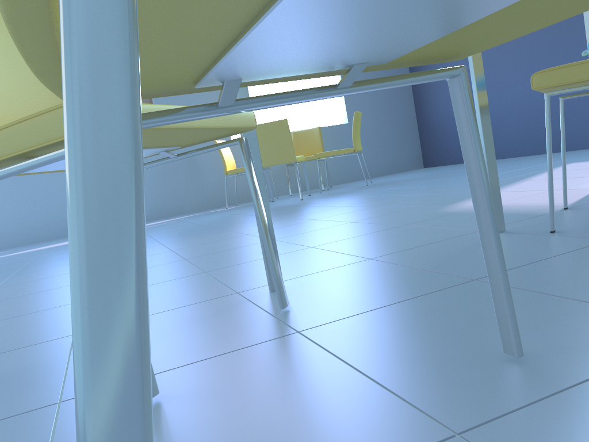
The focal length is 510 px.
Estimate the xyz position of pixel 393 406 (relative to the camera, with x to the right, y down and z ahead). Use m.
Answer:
(0.10, 0.19, 0.52)

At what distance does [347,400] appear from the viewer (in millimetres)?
549

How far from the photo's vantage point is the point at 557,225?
1295 millimetres

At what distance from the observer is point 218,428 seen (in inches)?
21.1

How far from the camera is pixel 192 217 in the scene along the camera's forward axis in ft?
15.1

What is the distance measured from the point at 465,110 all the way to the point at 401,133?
6125 millimetres

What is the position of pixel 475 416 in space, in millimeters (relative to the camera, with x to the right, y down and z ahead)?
(168, 181, 471)

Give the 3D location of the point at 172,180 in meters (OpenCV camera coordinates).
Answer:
(-1.31, -0.44, 5.48)

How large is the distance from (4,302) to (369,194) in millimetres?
2449

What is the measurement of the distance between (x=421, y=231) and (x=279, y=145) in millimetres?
2900

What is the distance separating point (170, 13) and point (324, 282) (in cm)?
93

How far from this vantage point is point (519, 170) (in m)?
3.35

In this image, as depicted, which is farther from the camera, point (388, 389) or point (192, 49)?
point (388, 389)

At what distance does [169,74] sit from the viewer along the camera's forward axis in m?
0.35

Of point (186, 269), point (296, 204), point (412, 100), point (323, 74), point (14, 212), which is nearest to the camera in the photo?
point (323, 74)

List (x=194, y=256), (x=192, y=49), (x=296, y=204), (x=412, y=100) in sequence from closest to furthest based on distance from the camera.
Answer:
(x=192, y=49), (x=194, y=256), (x=296, y=204), (x=412, y=100)

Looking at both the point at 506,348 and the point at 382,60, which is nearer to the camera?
the point at 382,60

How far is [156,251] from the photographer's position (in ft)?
7.66

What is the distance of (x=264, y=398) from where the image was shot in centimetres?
59

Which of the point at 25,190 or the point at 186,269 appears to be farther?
the point at 25,190

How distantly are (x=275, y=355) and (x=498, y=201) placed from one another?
34.0 inches

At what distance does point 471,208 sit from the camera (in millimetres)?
1905

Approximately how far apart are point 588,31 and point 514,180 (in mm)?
1012
